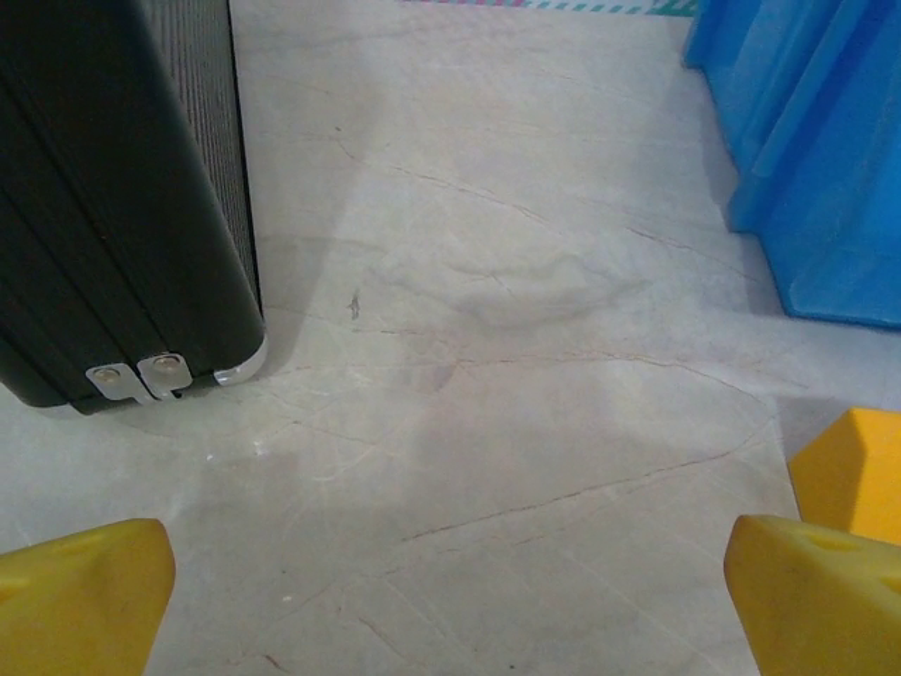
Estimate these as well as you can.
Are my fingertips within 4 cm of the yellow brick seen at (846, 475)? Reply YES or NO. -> NO
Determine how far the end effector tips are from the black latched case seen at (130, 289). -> 8.7 cm away.
